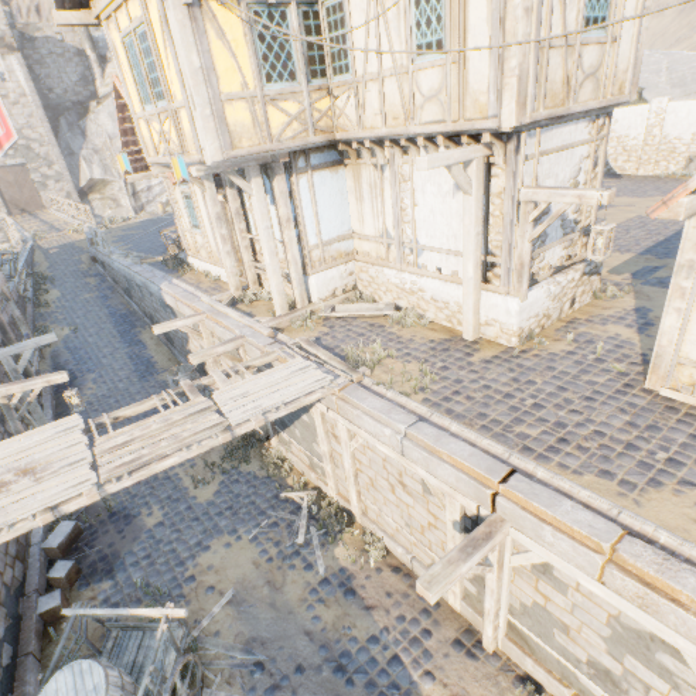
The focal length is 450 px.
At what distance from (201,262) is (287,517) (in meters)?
10.8

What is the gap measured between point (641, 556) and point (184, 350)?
15.5 metres

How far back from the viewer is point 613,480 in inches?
228

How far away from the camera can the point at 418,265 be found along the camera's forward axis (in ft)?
35.8

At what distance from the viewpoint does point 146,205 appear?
46032 millimetres

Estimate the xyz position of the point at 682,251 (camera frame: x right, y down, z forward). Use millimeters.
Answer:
(4692, -1325, 6452)

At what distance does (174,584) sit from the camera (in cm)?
892

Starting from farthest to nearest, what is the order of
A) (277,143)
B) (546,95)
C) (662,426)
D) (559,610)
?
(277,143), (546,95), (662,426), (559,610)

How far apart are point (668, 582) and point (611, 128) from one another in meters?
25.5

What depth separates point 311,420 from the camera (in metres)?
9.94

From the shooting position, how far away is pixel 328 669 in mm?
7084

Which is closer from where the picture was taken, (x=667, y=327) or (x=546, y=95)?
(x=667, y=327)

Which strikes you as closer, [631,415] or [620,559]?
[620,559]

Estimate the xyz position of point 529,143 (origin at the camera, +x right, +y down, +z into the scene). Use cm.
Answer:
(314, -348, 809)

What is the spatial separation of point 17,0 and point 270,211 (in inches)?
3292

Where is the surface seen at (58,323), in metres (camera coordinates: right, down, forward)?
(-12.92, -1.01, 20.43)

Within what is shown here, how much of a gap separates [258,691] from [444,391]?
19.3 ft

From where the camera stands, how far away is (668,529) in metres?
5.03

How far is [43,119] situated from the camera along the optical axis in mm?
41650

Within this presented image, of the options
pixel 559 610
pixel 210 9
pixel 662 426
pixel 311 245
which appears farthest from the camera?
pixel 311 245

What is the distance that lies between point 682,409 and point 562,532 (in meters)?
3.36

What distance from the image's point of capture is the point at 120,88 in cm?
1396
